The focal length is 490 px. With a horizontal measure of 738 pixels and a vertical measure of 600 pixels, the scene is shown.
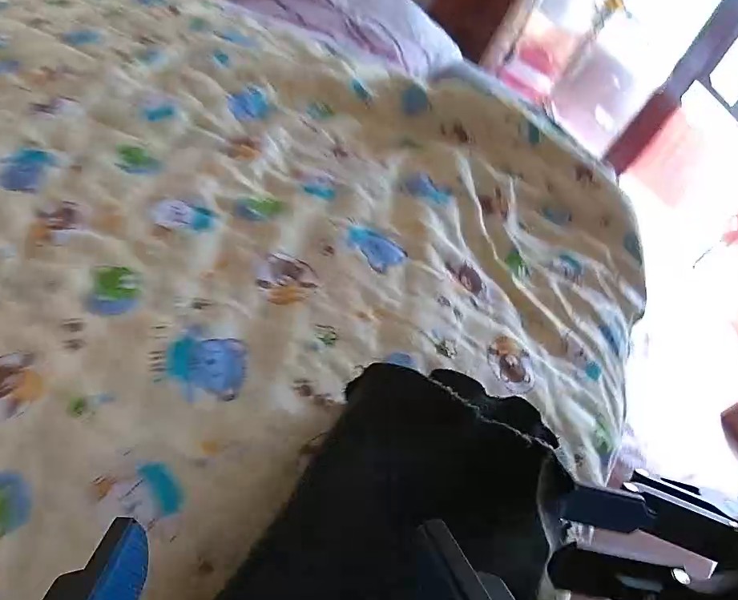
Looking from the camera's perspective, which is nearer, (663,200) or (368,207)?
(368,207)

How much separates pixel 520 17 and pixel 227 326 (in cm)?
184.7

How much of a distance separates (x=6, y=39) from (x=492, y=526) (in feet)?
1.559

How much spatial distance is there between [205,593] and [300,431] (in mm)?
73

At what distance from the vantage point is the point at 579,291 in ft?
1.080

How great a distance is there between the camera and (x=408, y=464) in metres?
0.159

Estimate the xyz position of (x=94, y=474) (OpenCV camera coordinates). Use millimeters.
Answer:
(-95, 59, 146)

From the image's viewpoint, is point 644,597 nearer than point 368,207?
Yes

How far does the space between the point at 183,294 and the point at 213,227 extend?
0.048 m

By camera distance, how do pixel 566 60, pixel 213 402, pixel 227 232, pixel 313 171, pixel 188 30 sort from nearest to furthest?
pixel 213 402
pixel 227 232
pixel 313 171
pixel 188 30
pixel 566 60

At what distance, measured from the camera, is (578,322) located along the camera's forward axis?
30.8 cm

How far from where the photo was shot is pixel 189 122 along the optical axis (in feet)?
0.944

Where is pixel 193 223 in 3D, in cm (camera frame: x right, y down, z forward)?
(-8.7, -4.1, 23.9)

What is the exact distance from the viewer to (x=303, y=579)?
0.127 m

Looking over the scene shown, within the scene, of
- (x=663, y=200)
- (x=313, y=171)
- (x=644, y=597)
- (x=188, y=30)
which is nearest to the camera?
(x=644, y=597)

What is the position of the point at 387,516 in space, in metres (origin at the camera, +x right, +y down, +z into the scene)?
(0.007, 0.067, 0.145)

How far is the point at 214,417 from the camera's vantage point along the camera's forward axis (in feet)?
0.581

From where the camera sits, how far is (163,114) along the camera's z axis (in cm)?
28.3

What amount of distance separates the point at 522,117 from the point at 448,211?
6.56 inches

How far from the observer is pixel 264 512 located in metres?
0.162

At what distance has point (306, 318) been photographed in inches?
8.78

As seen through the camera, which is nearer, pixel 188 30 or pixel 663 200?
pixel 188 30

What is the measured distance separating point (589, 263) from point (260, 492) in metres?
0.301
